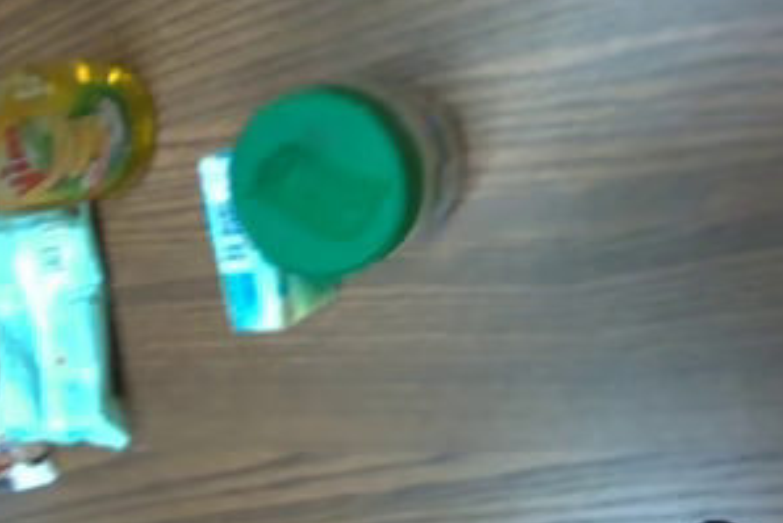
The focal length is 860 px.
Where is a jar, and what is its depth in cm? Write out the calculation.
Position in the image: (345, 156)
Opposite edges: (305, 91), (388, 255)
Span in pixels = √((388 - 305)² + (255 - 91)²) = 184 px
Real span ≈ 6.1 cm
Depth = focal length · real span / span in pixels = 860 · 6.1 / 184 = 28.5 cm
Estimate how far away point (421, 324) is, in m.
0.373
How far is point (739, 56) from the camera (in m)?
0.300
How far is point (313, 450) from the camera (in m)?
0.410
